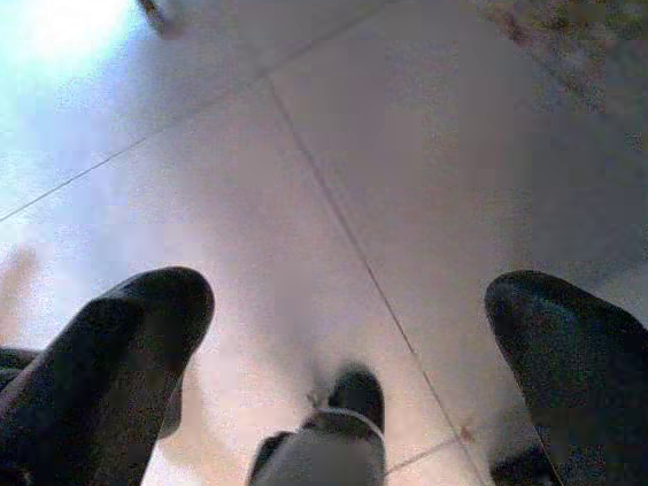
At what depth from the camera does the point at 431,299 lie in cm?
60.4

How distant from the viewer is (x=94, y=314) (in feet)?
0.23

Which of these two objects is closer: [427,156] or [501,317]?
[501,317]

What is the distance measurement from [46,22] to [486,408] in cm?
89.8

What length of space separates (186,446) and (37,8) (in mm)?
750

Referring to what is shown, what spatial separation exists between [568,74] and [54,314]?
802mm

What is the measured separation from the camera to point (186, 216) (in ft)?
2.17

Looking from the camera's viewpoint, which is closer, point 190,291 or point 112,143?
point 190,291

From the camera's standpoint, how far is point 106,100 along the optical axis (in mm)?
711

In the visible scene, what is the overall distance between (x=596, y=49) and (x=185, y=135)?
58.7 centimetres

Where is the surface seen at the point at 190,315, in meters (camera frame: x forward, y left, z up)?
(0.093, 0.027, -0.015)

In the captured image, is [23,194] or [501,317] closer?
[501,317]

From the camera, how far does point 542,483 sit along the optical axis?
499mm

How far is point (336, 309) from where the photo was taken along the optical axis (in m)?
0.62

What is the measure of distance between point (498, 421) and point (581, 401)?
56.7cm

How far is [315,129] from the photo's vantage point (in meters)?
0.66

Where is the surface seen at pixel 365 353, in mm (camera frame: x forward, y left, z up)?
(604, -54, -143)

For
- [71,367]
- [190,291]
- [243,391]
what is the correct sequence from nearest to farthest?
[71,367] < [190,291] < [243,391]

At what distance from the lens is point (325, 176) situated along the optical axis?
645 millimetres

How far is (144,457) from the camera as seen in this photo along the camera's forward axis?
0.07 m

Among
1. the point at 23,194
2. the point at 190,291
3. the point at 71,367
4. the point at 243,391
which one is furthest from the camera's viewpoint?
the point at 23,194

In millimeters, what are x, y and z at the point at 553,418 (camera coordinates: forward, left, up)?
(81, -39, -30)

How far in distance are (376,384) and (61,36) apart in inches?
29.12
